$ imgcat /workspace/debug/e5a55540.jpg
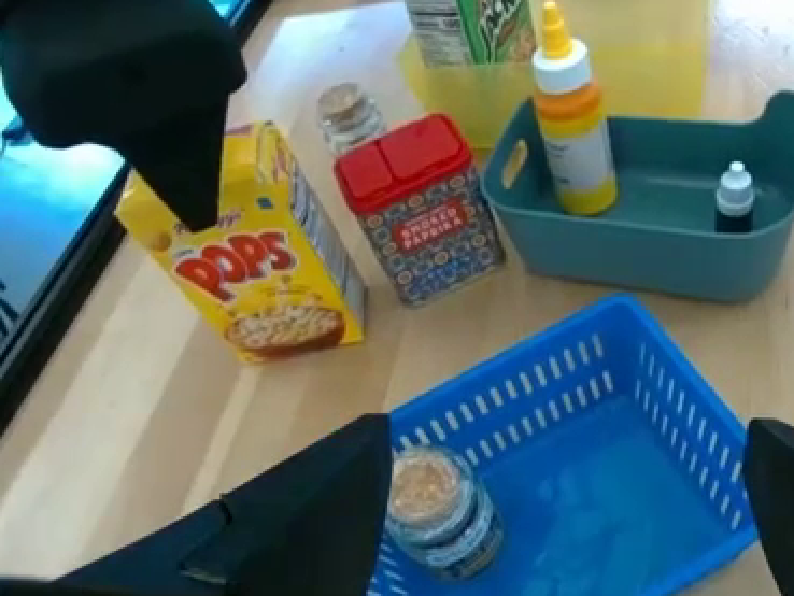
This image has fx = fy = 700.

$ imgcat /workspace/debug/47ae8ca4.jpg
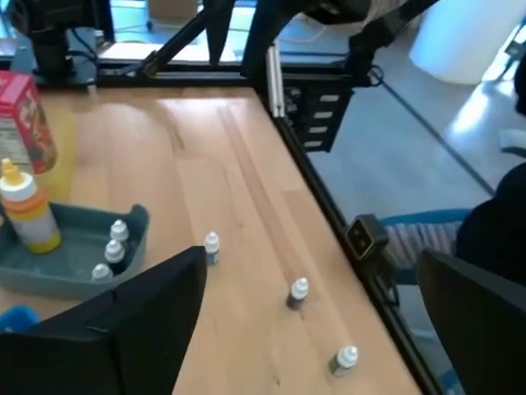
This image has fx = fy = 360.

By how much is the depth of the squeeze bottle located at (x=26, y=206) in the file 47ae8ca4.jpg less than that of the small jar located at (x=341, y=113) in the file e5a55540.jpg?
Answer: 85 millimetres
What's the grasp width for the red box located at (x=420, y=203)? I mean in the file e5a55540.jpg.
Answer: 60 millimetres
